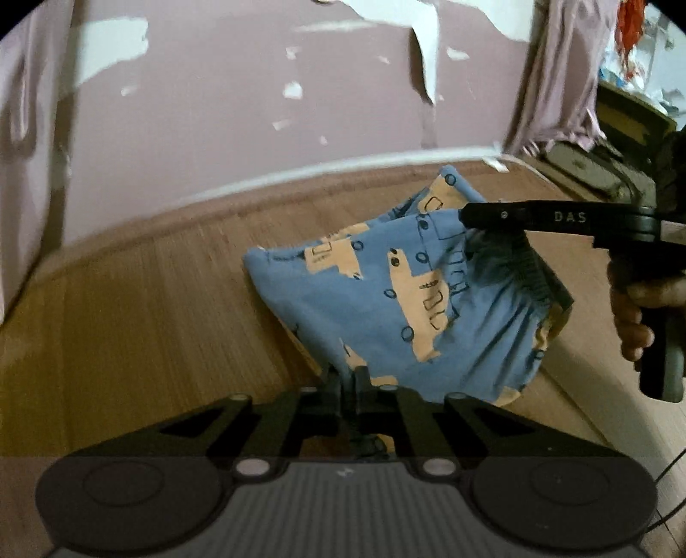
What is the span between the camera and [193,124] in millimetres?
325

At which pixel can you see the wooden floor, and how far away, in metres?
[150,309], 0.234 metres

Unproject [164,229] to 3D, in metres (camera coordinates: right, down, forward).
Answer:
(-0.206, -0.075, 0.310)

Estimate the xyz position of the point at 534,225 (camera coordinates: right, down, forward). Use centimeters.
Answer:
(10.4, -4.0, 15.6)

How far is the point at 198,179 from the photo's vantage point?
374 mm

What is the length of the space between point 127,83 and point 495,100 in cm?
70.3

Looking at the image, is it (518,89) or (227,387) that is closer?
(227,387)

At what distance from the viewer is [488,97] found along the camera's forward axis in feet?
1.829

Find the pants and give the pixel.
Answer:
(407, 300)

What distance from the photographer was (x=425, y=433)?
0.075 meters

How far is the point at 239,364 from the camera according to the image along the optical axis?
21.1 centimetres

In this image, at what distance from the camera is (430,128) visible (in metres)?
0.537

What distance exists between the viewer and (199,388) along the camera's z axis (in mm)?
193

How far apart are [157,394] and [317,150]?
0.401 metres

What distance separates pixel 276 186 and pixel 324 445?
33.3 centimetres

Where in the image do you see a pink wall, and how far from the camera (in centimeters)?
(236,107), 34.4 centimeters

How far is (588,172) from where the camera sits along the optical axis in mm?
566

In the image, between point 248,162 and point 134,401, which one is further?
point 248,162

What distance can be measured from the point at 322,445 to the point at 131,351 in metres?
0.160
